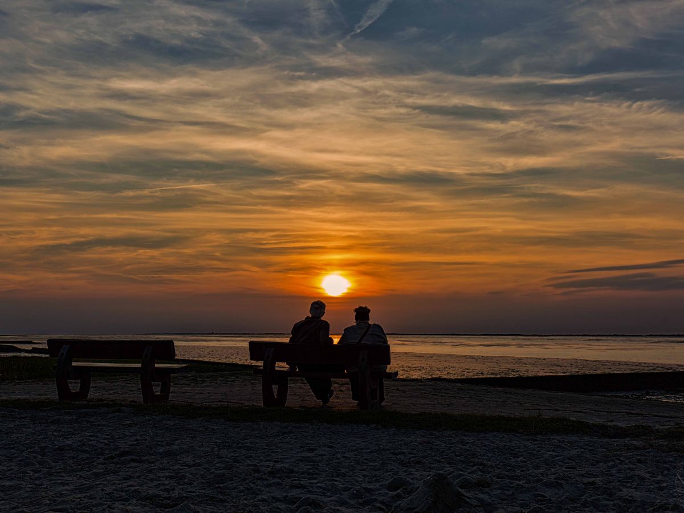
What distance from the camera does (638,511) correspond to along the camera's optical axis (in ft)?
16.0

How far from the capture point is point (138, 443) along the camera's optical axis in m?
7.18

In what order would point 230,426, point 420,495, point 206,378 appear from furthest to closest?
point 206,378 > point 230,426 > point 420,495

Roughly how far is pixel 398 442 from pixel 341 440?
67 centimetres

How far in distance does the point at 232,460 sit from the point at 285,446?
37.6 inches

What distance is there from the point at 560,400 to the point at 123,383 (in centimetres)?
1059

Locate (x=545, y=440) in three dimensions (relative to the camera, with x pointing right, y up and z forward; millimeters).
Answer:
(2482, -2246, 7766)

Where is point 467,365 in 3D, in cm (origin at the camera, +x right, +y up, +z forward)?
(664, -579, 3381)

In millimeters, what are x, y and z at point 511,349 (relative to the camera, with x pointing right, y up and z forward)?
(18290, -10024, 69000)

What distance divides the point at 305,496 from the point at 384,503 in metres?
0.62

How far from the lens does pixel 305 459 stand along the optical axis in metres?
6.43

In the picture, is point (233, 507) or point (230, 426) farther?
point (230, 426)

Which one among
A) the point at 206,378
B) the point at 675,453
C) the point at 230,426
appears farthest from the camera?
the point at 206,378

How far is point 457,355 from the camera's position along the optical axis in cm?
4741

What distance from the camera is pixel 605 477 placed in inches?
231

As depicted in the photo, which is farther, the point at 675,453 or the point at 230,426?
the point at 230,426

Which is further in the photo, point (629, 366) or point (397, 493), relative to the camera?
point (629, 366)

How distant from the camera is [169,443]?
729 cm

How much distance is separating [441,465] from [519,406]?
7164 mm

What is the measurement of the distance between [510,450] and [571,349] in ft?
220

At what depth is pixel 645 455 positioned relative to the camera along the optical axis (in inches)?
273

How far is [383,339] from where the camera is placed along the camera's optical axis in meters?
11.2

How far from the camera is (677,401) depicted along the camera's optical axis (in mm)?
18688
